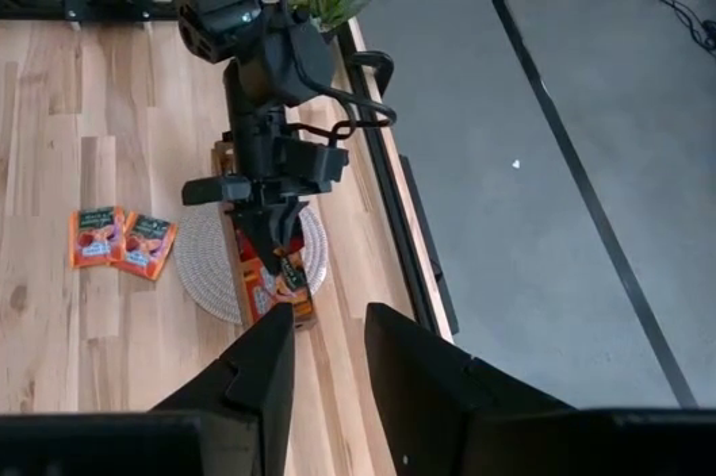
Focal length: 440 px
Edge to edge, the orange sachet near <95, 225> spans 6 centimetres.
